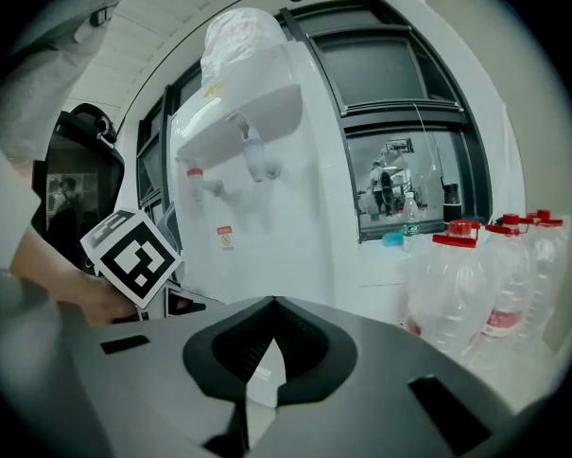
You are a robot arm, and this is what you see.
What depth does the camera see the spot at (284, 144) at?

17.1 centimeters

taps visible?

yes

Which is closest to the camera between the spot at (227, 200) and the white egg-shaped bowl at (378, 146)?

white egg-shaped bowl not found

